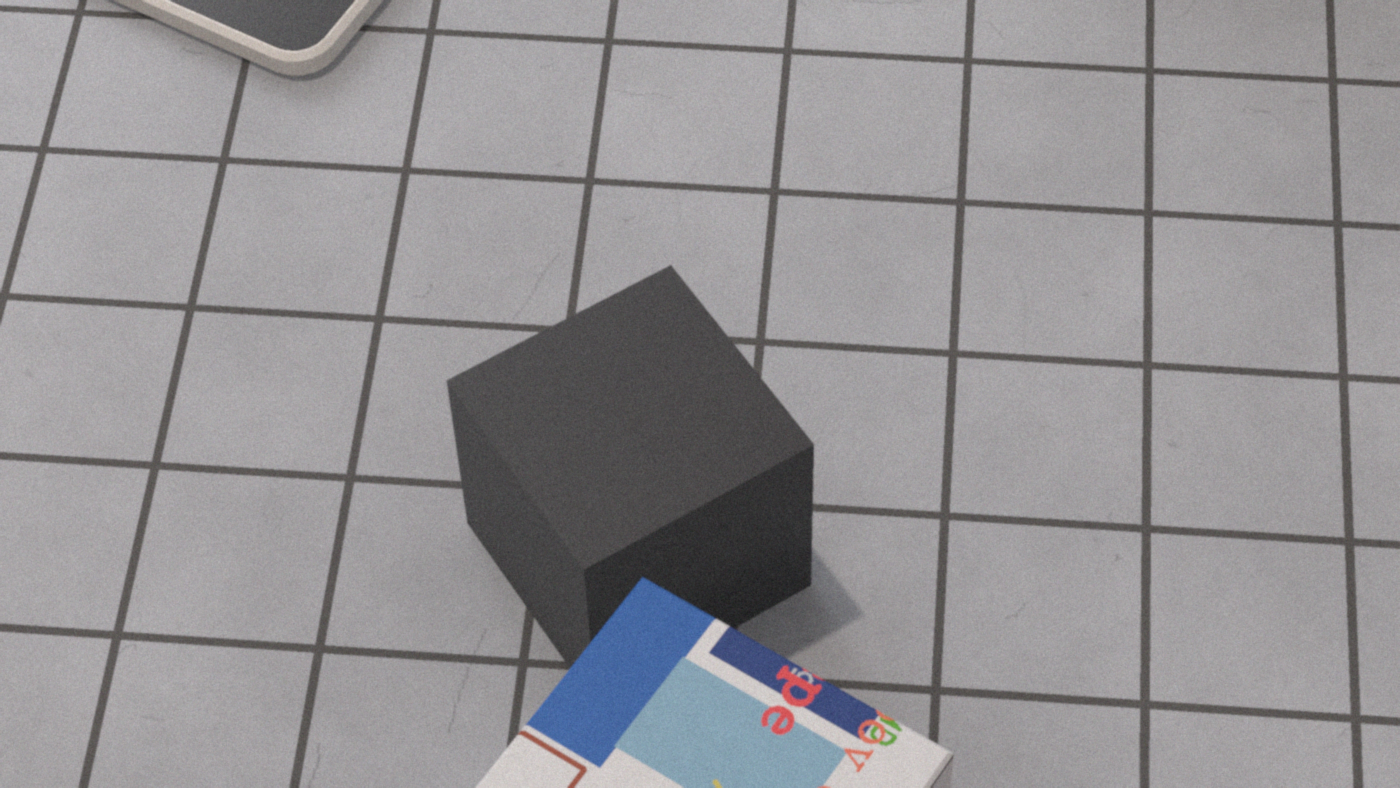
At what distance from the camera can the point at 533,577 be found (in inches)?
25.32

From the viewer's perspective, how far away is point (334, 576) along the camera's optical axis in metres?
0.666

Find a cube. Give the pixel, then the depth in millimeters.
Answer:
[634,466], 617 millimeters

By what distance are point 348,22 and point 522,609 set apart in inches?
6.53

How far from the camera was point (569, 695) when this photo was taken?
570 millimetres

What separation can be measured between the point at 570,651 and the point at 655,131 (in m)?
0.147

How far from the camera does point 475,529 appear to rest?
0.669m

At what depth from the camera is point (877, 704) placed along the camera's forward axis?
64.6 cm

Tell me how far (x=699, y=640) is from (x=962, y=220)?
17.6cm

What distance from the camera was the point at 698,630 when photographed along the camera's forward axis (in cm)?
57.8

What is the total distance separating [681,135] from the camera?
0.734 m

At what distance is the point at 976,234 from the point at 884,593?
0.098 m

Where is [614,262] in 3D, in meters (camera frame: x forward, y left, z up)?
(0.713, 0.019, 0.030)

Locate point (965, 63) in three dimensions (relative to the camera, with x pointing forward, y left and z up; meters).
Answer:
(0.745, -0.063, 0.078)

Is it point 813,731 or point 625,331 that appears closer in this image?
point 813,731

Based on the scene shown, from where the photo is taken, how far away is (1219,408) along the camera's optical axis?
687 millimetres

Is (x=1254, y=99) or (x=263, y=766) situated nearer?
(x=263, y=766)

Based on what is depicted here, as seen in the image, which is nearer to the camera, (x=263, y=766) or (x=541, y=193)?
(x=263, y=766)
